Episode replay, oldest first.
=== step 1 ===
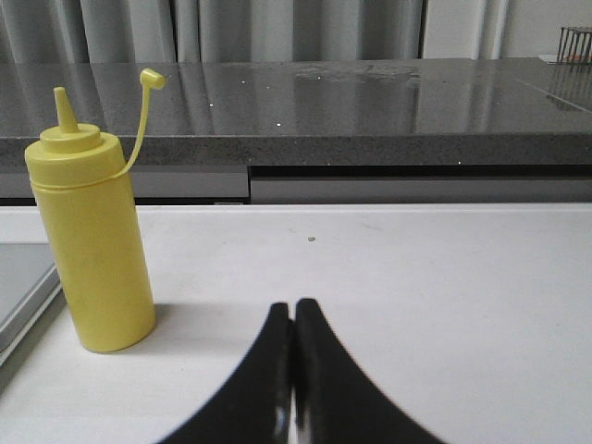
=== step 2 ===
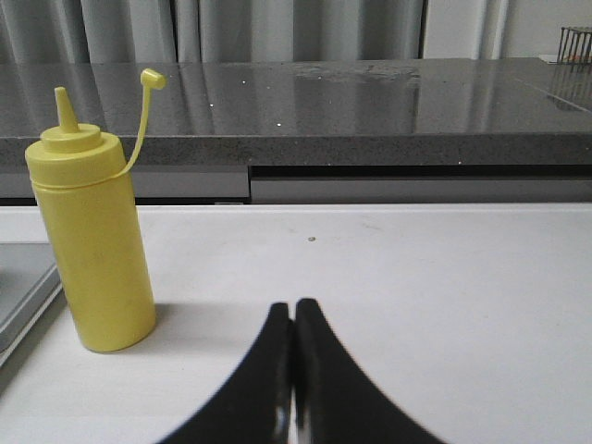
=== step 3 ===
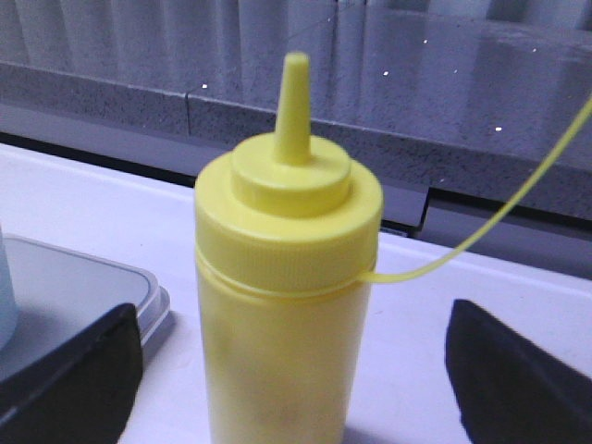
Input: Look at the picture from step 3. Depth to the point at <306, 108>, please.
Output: around 0.133m
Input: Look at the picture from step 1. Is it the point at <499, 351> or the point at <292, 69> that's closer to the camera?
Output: the point at <499, 351>
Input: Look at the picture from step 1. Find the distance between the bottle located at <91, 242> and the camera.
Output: around 0.317m
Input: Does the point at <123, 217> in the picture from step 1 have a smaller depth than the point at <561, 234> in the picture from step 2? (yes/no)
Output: yes
